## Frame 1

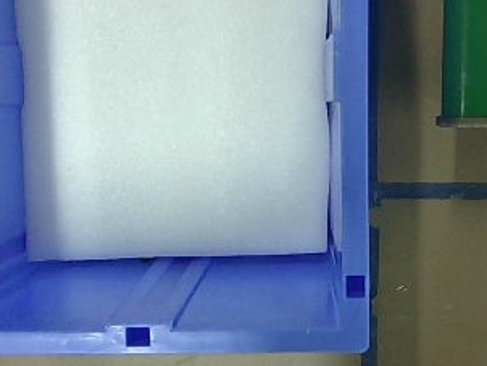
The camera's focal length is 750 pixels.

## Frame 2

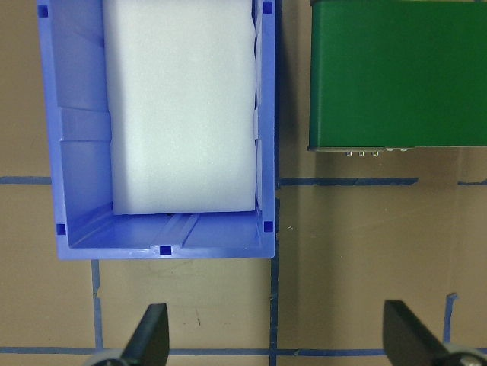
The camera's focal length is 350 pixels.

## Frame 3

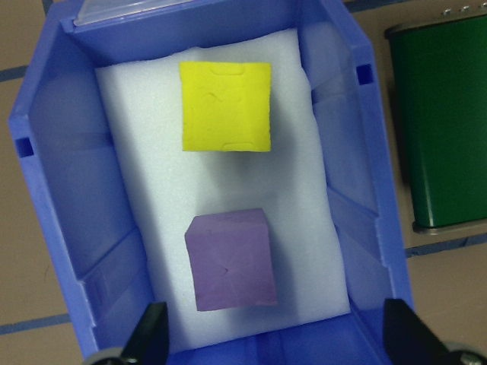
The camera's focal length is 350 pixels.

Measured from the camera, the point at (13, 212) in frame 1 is 427 mm away.
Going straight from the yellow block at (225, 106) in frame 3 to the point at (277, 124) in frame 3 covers 75 mm.
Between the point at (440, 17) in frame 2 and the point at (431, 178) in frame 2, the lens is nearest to the point at (440, 17) in frame 2.
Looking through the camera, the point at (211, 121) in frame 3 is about 240 mm away.
